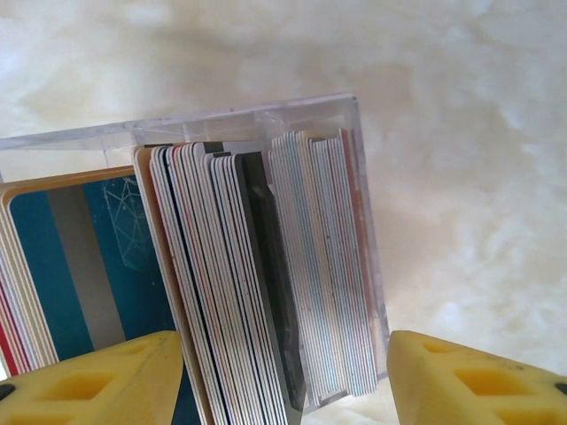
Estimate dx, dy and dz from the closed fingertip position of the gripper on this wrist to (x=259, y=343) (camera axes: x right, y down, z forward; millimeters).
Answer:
(-7, 0, 2)

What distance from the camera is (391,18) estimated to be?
0.514 feet

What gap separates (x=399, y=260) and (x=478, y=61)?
4.12 inches

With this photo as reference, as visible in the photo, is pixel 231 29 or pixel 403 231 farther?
pixel 403 231

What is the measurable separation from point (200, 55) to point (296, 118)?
0.157 feet

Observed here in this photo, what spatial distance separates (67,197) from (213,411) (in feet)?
0.23

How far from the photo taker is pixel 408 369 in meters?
0.08

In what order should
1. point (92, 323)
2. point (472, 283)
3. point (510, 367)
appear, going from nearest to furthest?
point (510, 367) → point (92, 323) → point (472, 283)

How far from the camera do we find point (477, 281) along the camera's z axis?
0.609 feet

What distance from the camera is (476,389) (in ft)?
0.23

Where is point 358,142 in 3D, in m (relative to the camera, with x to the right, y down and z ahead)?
(0.035, -0.034, 0.161)

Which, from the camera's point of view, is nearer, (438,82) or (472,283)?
(438,82)

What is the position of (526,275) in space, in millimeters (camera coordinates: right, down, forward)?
(135, 33, 191)

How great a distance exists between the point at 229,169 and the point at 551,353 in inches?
8.91

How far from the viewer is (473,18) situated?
0.538 feet

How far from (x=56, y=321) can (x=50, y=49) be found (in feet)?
0.36

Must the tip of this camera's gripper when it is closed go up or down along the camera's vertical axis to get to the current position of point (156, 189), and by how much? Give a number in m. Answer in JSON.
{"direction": "up", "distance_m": 0.042}

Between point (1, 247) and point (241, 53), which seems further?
point (241, 53)

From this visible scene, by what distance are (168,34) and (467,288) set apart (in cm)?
18.9

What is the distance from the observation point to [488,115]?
0.567 ft

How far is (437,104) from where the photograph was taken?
167mm

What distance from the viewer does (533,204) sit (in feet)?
0.61

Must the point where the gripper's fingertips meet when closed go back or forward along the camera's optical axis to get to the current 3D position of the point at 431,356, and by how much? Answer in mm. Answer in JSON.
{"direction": "back", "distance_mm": 20}

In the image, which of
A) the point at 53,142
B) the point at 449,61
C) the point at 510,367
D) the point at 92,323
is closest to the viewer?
the point at 510,367

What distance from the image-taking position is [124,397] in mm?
63

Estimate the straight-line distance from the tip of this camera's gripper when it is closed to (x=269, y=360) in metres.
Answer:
0.007

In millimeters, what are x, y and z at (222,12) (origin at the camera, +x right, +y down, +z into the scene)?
(-25, -84, 143)
